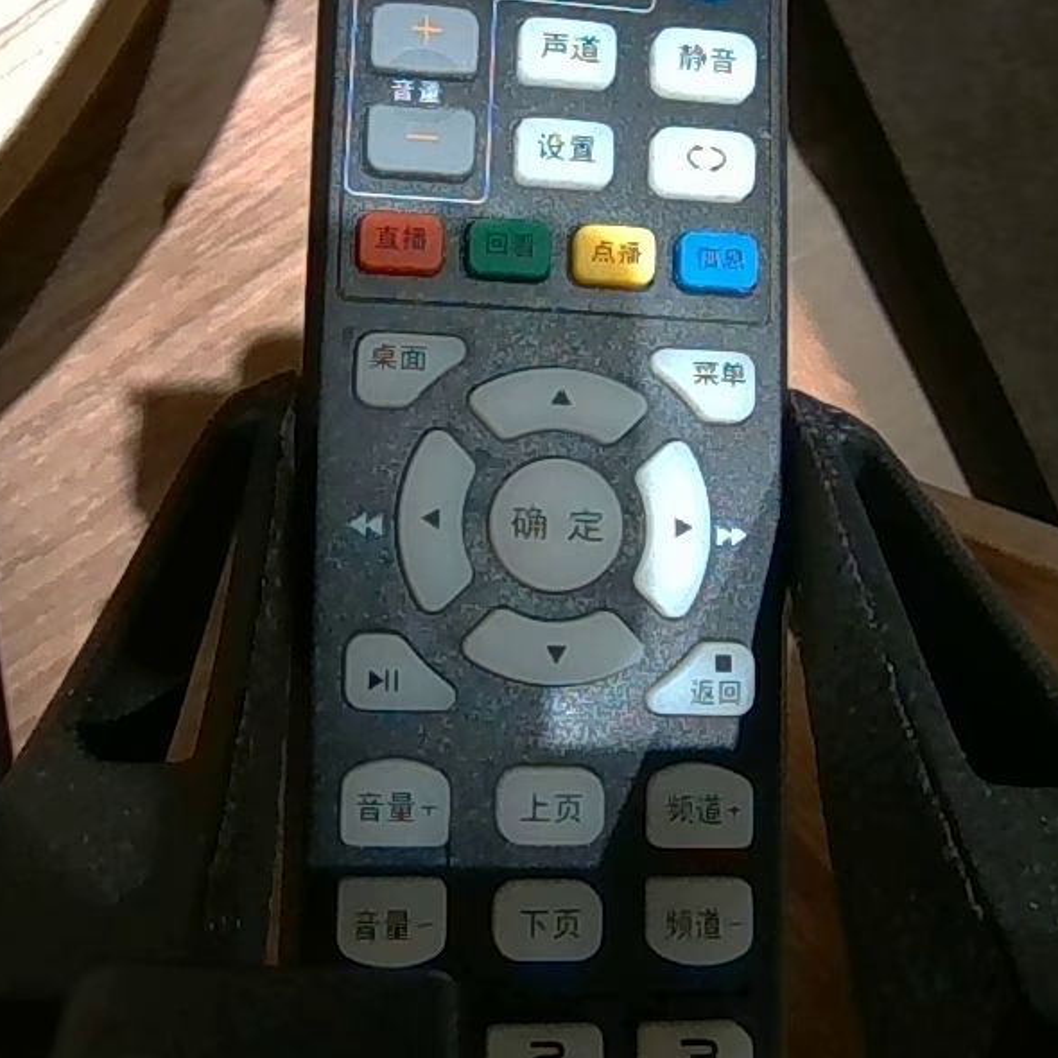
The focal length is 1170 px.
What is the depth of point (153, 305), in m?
0.225
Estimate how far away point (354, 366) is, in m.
0.089
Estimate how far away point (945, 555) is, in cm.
8.1
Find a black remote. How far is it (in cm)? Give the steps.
Position in the image: (555, 158)
Endpoints: (306, 449), (779, 452)
Apparent size = √((779 - 306)² + (452 - 449)²) = 473 px
Physical size ≈ 3.7 cm
Depth = focal length · physical size / apparent size = 1170 · 3.7 / 473 = 9.2 cm
